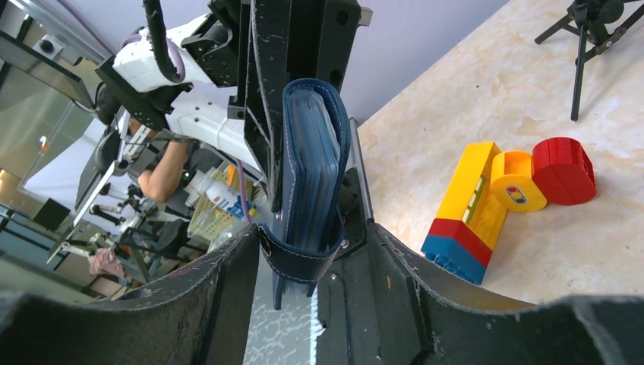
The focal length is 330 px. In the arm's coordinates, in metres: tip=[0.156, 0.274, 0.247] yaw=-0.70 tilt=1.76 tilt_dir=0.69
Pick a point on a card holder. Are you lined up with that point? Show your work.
Card holder: pixel (301, 242)
Where the gripper would land if lowered vertically: (313, 230)
Error right in the image ~ -0.003 m
Error up in the image ~ -0.009 m
Image right, in the arm's axes = (cos(yaw), sin(yaw)) = (cos(-0.70), sin(-0.70)) = (0.765, -0.644)
Image up, in the arm's axes = (-sin(yaw), cos(yaw)) = (0.644, 0.765)
Move = error right * image right + error up * image up = -0.003 * (0.765, -0.644) + (-0.009) * (0.644, 0.765) = (-0.008, -0.005) m
New position = tip + move = (0.156, 0.274) + (-0.008, -0.005) = (0.148, 0.269) m
Length of the move = sqrt((-0.008)**2 + (-0.005)**2) = 0.009 m
Lined up (within 0.02 m)? 0.009 < 0.02, so yes
